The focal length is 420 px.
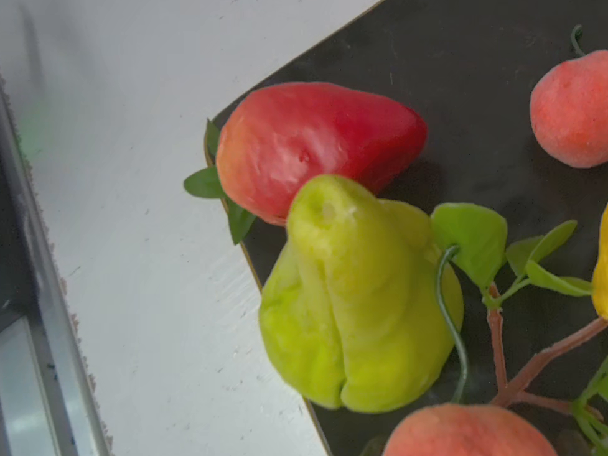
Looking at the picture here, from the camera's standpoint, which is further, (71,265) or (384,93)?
(71,265)

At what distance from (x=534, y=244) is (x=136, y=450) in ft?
0.619

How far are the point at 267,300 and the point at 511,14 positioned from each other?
16.7 centimetres

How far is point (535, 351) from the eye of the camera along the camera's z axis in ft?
0.451

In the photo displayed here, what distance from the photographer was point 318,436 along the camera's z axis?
0.576 ft

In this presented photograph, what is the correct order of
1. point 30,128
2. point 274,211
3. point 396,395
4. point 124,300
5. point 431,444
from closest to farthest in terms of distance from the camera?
point 431,444
point 396,395
point 274,211
point 124,300
point 30,128

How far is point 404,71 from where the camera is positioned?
0.200m

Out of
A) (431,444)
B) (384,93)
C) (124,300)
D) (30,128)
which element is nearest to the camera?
(431,444)

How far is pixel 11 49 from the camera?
0.349 meters

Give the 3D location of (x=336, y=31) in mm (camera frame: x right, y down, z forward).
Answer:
(19, -96, 224)

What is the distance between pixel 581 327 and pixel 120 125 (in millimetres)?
263

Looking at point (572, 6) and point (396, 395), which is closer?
point (396, 395)

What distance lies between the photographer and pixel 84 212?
10.78 inches

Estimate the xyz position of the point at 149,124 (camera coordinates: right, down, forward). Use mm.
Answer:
(-78, -54, 275)

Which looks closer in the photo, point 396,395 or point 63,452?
point 396,395

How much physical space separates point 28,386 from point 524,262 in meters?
0.237

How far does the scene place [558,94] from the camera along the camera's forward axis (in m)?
0.130

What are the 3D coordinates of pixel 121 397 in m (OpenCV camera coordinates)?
(-0.075, 0.071, 0.227)

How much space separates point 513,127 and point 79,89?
0.853ft

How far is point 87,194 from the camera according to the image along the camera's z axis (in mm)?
278

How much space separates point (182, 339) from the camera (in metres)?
0.222

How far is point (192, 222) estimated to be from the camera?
0.788 feet

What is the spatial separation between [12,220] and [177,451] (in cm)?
15.8
